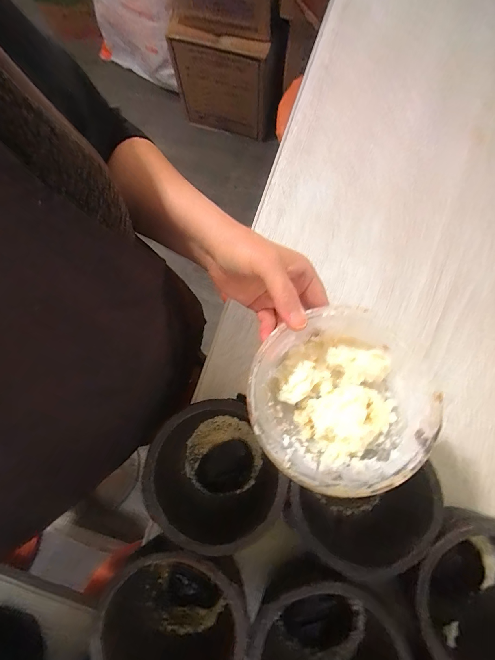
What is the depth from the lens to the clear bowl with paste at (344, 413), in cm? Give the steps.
Edges: (247, 401), (443, 402)
Real span parallel to the image plane ≈ 17.0 cm
Apparent span = √((443 - 247)² + (402 - 401)²) = 196 px
Focal length ≈ 310 px
Distance from the camera = focal length · real span / apparent span = 310 · 17.0 / 196 = 26.9 cm
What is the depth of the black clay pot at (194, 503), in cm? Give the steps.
Edges: (172, 417), (246, 547)
Real span parallel to the image plane ≈ 17.2 cm
Apparent span = √((246 - 172)² + (547 - 417)²) = 150 px
Distance from the camera = focal length · real span / apparent span = 310 · 17.2 / 150 = 35.5 cm
